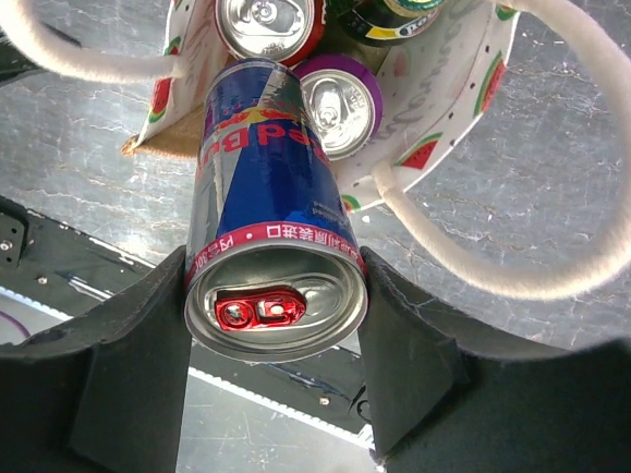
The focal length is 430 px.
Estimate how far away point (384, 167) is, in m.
0.247
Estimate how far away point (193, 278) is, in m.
0.112
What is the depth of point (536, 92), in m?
0.337
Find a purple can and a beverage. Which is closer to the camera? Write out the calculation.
Purple can: at (343, 101), depth ≈ 24.5 cm
Beverage: at (276, 282), depth ≈ 11.3 cm
Depths: 11.3 < 24.5
Closer: beverage
